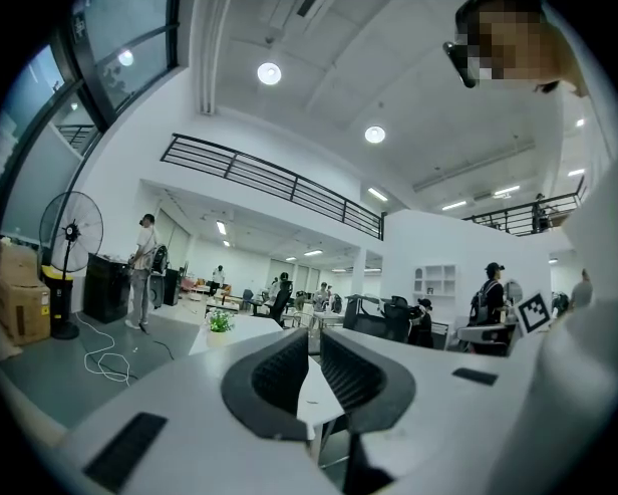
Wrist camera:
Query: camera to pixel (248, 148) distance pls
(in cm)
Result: around 317 cm
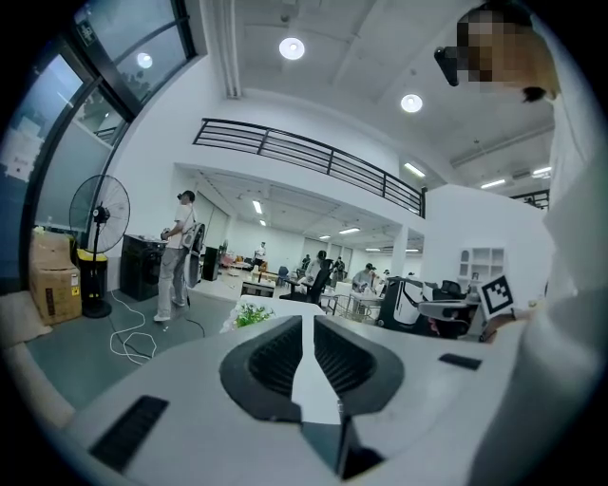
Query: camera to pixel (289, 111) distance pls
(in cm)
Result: around 289 cm
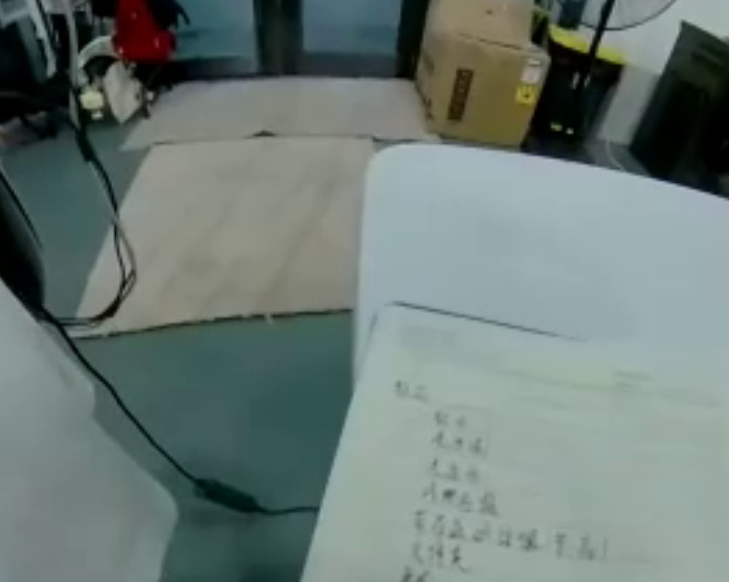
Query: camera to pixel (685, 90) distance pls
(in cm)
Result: around 197 cm
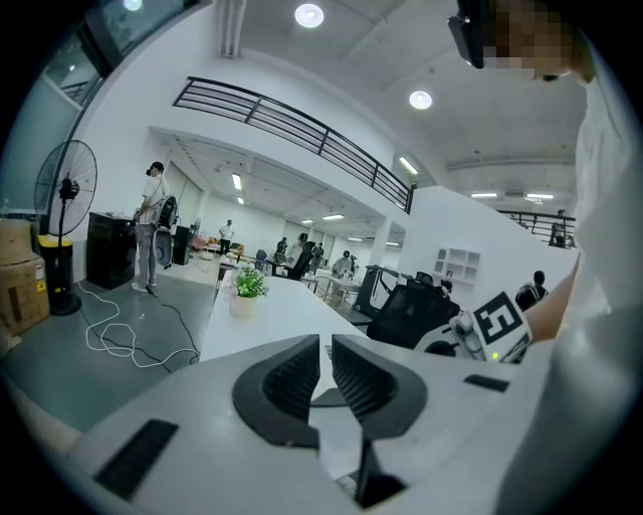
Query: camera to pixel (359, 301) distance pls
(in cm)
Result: around 331 cm
